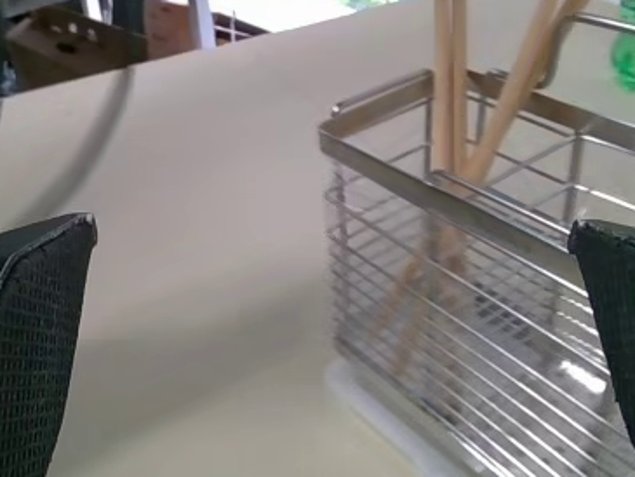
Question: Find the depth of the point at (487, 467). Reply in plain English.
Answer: Around 297 millimetres.

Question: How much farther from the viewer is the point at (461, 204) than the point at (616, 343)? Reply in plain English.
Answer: 130 millimetres farther.

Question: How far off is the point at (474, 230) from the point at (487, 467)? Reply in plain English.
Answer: They're about 122 millimetres apart.

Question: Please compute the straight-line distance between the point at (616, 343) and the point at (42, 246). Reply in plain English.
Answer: Estimated: 75 millimetres.

